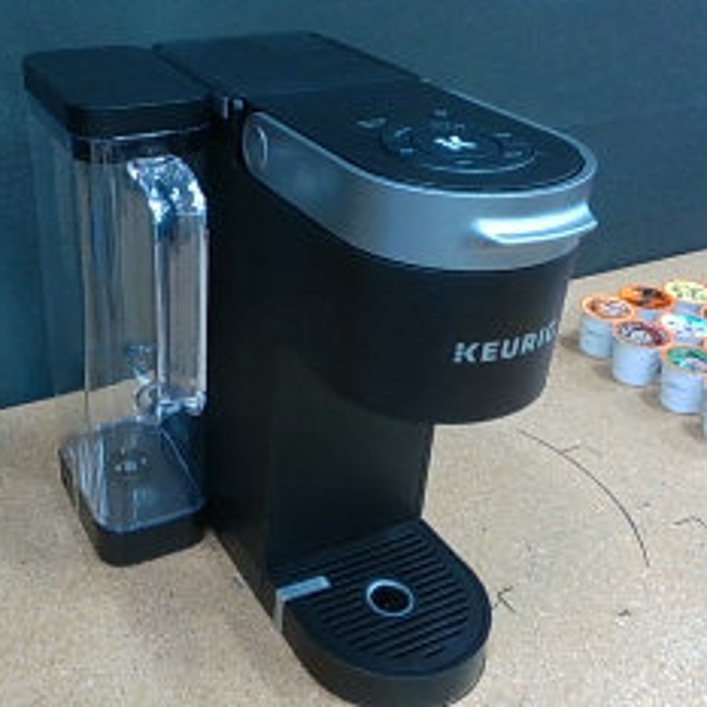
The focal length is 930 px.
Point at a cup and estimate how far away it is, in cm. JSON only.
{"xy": [641, 341], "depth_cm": 80.2}
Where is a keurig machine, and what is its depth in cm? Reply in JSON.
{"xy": [399, 226], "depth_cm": 38.0}
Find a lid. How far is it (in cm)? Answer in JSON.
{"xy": [101, 92], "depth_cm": 47.6}
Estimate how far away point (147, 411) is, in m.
0.530
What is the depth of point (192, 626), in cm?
56.9
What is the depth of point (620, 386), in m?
0.811
